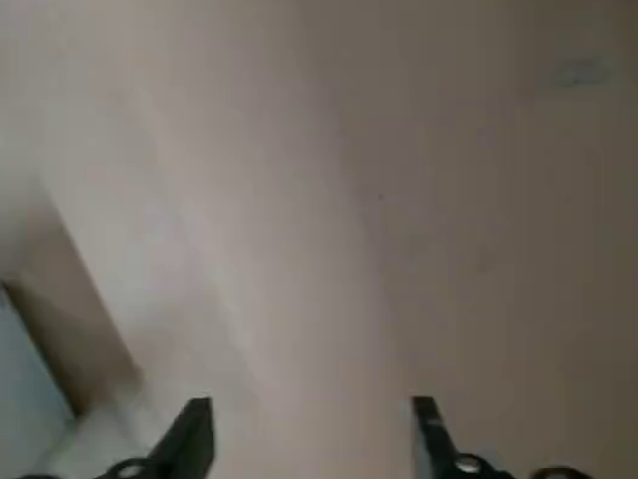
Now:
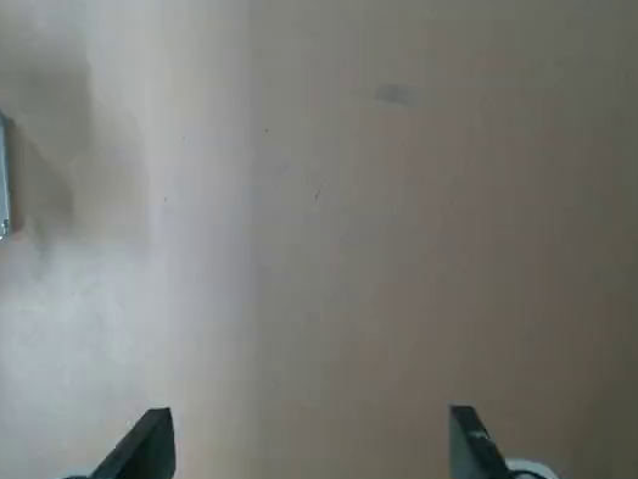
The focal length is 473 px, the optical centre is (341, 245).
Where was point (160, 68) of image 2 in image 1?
[182, 149]
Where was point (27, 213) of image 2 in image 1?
[83, 389]
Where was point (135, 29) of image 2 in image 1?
[124, 101]
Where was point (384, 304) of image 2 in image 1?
[606, 388]
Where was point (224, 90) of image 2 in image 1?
[290, 153]
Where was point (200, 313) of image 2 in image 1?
[345, 454]
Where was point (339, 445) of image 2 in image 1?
out of view
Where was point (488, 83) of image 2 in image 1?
out of view
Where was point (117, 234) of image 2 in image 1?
[205, 387]
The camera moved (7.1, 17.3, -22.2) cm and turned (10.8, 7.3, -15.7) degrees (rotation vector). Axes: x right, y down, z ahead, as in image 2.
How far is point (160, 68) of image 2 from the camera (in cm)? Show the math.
In image 1: (182, 149)
Lens distortion: small
Without the rotation = (182, 149) rotated by (-10.8, -7.3, 15.7) degrees = (139, 188)
Parallax in y = 188 - 68 = 120 px
Pixels from centre = 188 - 245 = -57 px
Depth = (focal length * move down - pixels from centre * move ahead) / parallax = (473 * 17.3 - (-57) * (-22.2)) / 120 = (8182.9 - 1265.4) / 120 = 6917.5 / 120 = 57.6 cm
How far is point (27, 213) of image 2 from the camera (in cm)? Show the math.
In image 1: (83, 389)
Lens distortion: small
Without the rotation = (83, 389) rotated by (-10.8, -7.3, 15.7) degrees = (-72, 411)
Parallax in y = 411 - 213 = 198 px
Pixels from centre = 411 - 245 = 166 px
Depth = (focal length * move down - pixels from centre * move ahead) / parallax = (473 * 17.3 - 166 * (-22.2)) / 198 = (8182.9 - (-3685.2)) / 198 = 11868.1 / 198 = 59.9 cm
